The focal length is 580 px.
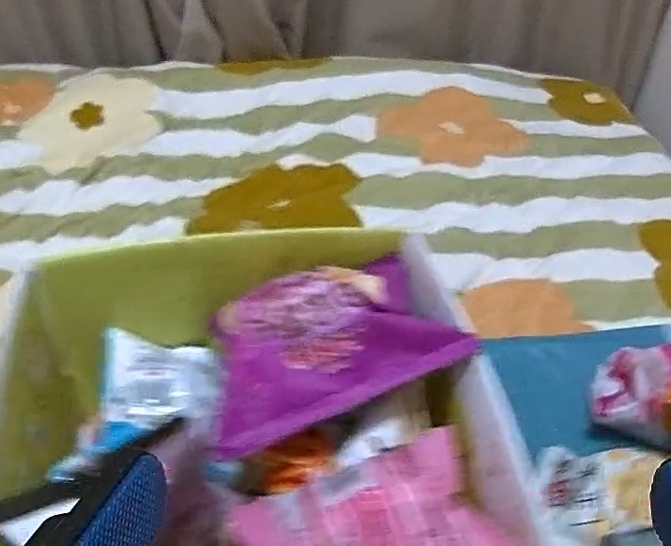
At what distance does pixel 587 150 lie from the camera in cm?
113.7

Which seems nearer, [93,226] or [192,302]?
[192,302]

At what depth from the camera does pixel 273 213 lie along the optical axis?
0.93 m

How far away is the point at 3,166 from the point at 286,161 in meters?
0.56

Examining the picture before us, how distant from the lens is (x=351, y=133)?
1109 mm

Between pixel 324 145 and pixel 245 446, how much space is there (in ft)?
2.82

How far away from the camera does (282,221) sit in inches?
35.82

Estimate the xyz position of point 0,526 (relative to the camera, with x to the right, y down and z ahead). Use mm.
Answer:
(-168, 119, 228)

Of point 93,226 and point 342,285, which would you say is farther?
point 93,226

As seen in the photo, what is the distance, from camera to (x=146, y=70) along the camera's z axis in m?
1.22

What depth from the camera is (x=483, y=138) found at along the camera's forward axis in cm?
112.9

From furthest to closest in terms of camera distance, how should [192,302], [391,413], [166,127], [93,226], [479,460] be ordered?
[166,127], [93,226], [192,302], [391,413], [479,460]

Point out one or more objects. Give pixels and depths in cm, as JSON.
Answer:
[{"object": "pink-white pack", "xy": [628, 384], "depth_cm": 42.7}, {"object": "white-and-yellow chip bag", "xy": [600, 488], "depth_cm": 32.4}, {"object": "purple bag", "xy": [318, 356], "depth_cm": 30.2}, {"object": "green box", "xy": [74, 300], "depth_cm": 36.8}, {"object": "striped floral quilt", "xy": [243, 168], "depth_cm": 101.4}]

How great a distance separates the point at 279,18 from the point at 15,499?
4.319 feet

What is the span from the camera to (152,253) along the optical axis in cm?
36.9

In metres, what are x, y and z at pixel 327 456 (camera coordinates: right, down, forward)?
(-0.006, 0.103, 0.317)

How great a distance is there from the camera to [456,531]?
0.24m

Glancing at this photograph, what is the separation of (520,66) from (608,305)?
97.6 cm
